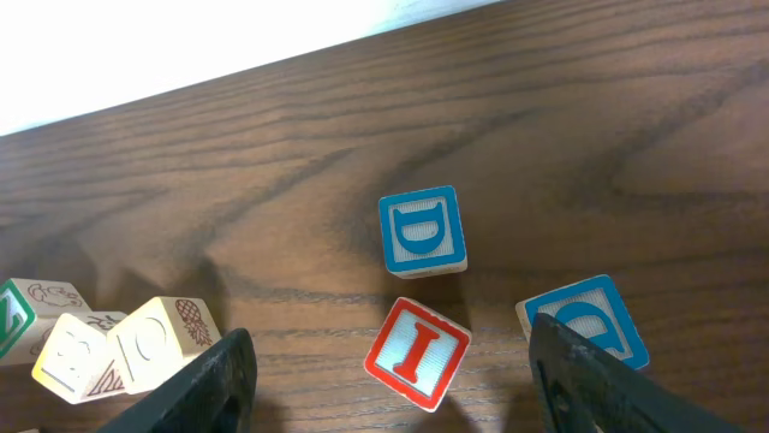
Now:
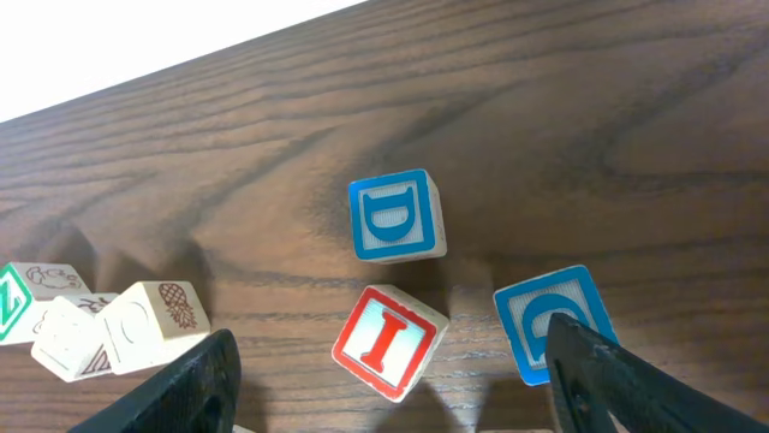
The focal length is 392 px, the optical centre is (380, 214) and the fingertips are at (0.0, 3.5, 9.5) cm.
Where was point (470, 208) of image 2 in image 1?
[488, 226]
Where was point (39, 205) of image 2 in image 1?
[37, 221]
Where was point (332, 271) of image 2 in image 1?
[352, 287]
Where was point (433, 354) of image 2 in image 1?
[460, 365]
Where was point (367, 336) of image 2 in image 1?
[400, 347]
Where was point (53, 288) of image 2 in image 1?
[54, 305]
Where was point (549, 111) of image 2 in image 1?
[560, 136]
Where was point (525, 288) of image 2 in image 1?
[553, 296]
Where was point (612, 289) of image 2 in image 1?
[627, 300]
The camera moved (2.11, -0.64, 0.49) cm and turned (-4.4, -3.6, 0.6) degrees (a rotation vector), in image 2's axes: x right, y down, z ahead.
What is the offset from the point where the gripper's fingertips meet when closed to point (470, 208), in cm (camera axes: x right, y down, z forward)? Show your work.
Match in image 1: (488, 226)
Lens distortion: small
Without the rotation = (488, 226) rotated by (4.4, 3.6, -0.6) degrees = (515, 195)
Disparity in x = 515 - 470 = 45 px
Pixels from centre = 515 - 380 = 135 px
Depth = (focal length * move right - pixels from centre * move ahead) / disparity = (392 * 2.11 - 135 * 0.49) / 45 = (827.12 - 66.15) / 45 = 760.97 / 45 = 16.9 cm
Right of the camera = (x - centre x) * depth / focal length = (470 - 380) * 16.9 / 392 = 3.9 cm
Down from the camera = (y - centre y) * depth / focal length = (208 - 214) * 16.9 / 392 = -0.3 cm
Offset = (right, down, depth) - fingertips = (3.9, -0.3, 16.9) - (0.0, 3.5, 9.5) = (3.9, -3.8, 7.4) cm
Between the fingers? no
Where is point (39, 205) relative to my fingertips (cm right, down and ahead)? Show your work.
Match in image 1: (37, 221)
Lens distortion: small
Without the rotation = (37, 221) rotated by (4.4, 3.6, -0.6) degrees = (78, 195)
Disparity in x = 78 - 39 = 39 px
Pixels from centre = 78 - 380 = -302 px
Depth = (focal length * move right - pixels from centre * move ahead) / disparity = (392 * 2.11 - (-302) * 0.49) / 39 = (827.12 - (-147.98)) / 39 = 975.1 / 39 = 25.0 cm
Right of the camera ~ -22.1 cm
Down from the camera ~ -0.6 cm
Offset = (right, down, depth) - fingertips = (-22.1, -0.6, 25.0) - (0.0, 3.5, 9.5) = (-22.1, -4.1, 15.5) cm
Between the fingers? no
